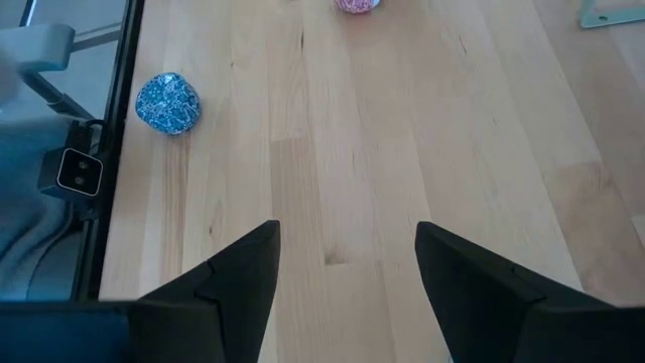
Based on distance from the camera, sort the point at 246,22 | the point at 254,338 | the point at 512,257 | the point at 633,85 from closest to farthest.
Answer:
the point at 254,338 < the point at 512,257 < the point at 633,85 < the point at 246,22

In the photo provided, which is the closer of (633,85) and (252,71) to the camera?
(633,85)

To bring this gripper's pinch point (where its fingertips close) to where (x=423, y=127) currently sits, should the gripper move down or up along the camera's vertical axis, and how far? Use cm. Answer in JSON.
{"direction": "up", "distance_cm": 6.7}

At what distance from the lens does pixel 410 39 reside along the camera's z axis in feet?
1.120

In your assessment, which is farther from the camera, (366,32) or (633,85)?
(366,32)

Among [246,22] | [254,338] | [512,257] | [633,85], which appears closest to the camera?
[254,338]

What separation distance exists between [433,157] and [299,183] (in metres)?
0.126

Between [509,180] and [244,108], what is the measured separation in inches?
10.64

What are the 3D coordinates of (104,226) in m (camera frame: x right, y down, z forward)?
(-0.235, 0.050, 0.352)

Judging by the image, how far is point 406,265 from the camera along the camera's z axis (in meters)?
0.267

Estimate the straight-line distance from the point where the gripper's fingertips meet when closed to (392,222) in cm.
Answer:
18.1

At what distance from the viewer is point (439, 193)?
0.281m

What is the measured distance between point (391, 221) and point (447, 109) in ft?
0.392

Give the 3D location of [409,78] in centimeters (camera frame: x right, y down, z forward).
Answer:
(8.9, -10.2, 32.6)

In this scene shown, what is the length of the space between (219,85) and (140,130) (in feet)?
0.359

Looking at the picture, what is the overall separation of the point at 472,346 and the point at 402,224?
20.7 cm

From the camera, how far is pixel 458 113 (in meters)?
0.302

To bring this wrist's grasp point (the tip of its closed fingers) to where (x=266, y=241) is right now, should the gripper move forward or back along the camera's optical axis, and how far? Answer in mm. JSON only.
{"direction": "back", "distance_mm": 22}

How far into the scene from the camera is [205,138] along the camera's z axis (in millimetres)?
360

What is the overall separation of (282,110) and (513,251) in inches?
9.83

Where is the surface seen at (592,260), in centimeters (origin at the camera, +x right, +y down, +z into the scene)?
(20.0, 6.0, 23.8)

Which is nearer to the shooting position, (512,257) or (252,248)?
(252,248)

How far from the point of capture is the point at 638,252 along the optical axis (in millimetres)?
234

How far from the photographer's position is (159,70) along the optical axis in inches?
16.32

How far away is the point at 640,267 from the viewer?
0.231 m

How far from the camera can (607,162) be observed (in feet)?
0.848

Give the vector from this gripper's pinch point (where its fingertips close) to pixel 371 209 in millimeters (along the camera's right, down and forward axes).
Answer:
(34, 8, 181)
